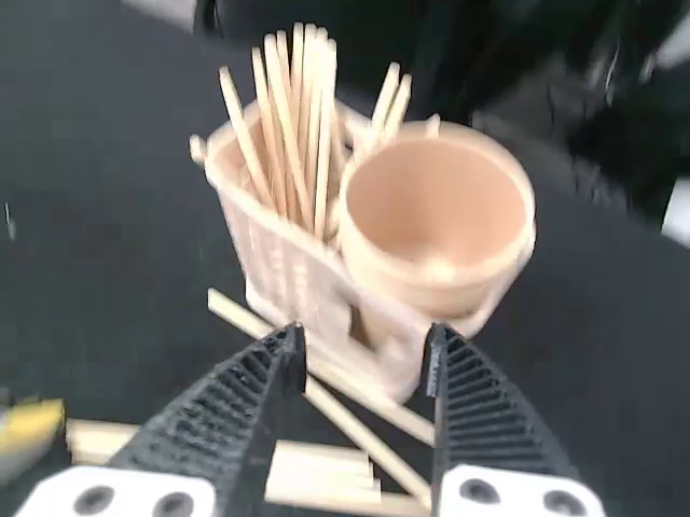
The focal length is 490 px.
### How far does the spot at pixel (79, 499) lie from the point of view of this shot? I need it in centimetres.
7.2

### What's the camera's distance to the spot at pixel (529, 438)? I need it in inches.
3.3

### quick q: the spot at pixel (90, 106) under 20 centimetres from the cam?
no

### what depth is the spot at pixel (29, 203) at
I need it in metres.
0.381

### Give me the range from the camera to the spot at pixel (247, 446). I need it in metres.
0.087

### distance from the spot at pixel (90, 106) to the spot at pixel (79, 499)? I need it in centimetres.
42.5

